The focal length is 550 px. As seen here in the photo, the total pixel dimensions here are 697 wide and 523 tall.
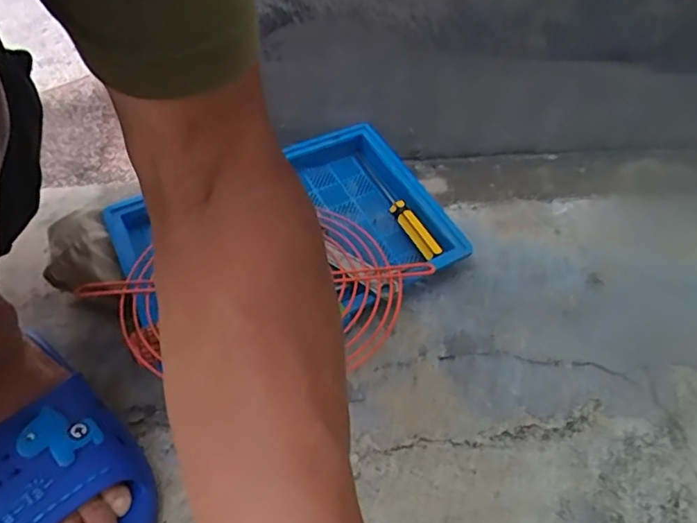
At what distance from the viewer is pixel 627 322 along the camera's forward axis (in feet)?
1.442

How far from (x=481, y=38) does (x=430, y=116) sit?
0.094 m

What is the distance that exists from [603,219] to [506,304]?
12.9 centimetres

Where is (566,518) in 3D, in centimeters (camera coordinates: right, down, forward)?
(14.3, 16.9, 36.2)

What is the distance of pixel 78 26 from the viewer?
0.193m

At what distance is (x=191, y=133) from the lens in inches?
8.44

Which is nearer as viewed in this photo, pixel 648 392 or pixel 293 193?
pixel 293 193

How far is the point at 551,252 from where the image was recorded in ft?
1.631

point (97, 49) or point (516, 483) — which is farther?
point (516, 483)

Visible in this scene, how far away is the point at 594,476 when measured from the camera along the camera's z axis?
1.236 ft

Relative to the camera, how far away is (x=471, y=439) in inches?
16.04

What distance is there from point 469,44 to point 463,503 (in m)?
0.368

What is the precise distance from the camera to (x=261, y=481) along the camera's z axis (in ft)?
0.685

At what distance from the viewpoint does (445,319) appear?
1.543 feet

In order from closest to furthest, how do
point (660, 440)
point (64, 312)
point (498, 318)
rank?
1. point (660, 440)
2. point (498, 318)
3. point (64, 312)

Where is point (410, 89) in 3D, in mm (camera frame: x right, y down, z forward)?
(59, -163, 521)

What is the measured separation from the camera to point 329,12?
0.473 meters

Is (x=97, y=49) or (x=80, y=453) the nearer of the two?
(x=97, y=49)

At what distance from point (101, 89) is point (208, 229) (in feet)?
2.633

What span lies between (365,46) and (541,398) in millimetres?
335

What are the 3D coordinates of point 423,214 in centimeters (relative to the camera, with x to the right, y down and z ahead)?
(6.8, -4.3, 50.0)

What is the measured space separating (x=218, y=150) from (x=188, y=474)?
135 millimetres

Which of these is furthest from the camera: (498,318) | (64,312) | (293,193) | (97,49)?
(64,312)
